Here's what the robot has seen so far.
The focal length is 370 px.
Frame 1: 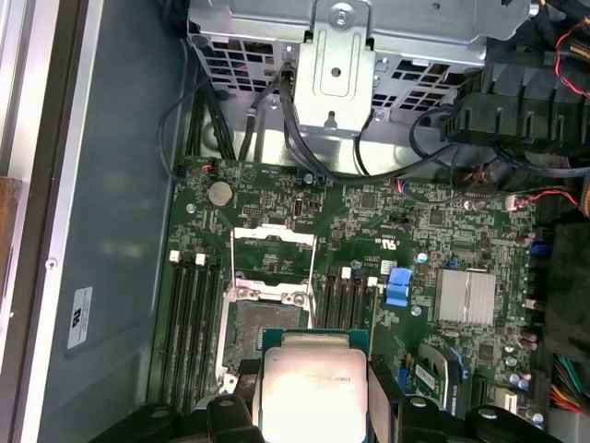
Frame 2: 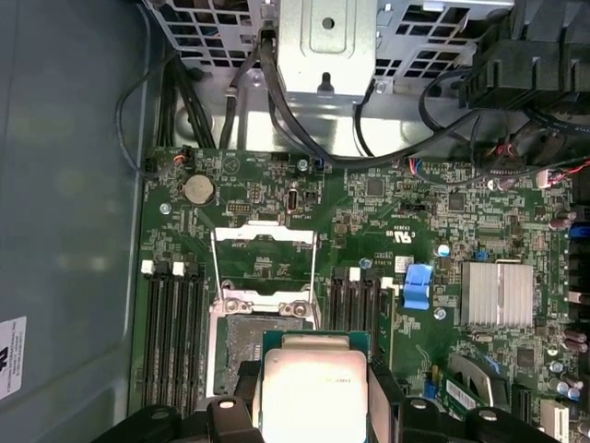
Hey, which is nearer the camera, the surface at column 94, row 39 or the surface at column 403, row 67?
That would be the surface at column 94, row 39.

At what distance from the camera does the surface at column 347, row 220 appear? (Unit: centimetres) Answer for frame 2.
25.5cm.

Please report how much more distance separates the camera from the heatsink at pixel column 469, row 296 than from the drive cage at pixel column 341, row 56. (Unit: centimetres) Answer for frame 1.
The gap is 6.3cm.

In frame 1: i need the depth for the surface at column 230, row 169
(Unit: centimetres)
Somewhere near 30.7cm.

